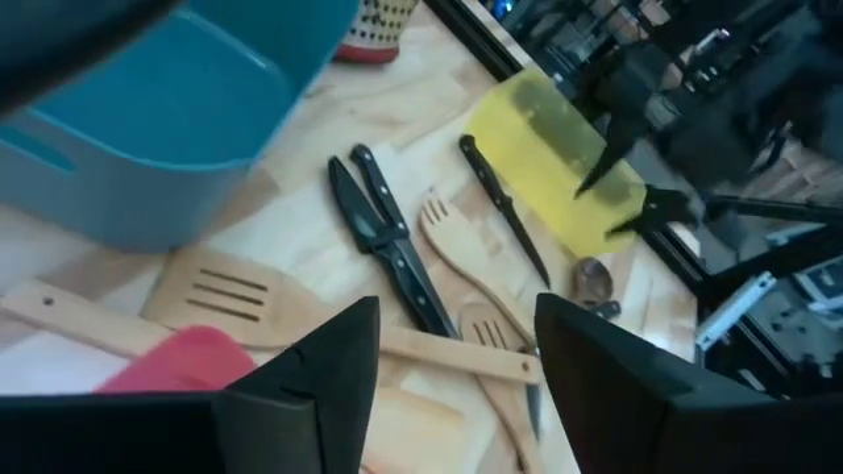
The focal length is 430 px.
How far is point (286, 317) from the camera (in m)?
0.305
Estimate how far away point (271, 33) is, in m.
0.391
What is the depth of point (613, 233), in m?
0.535
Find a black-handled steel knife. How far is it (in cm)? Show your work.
Position in the image: (502, 202)
Edges: (462, 135), (548, 277)
Size in the image = √((548 - 462)² + (277 - 135)²) = 166 px
True size ≈ 20.4 cm
Depth = focal length × true size / size in the image = 430 × 20.4 / 166 = 52.8 cm
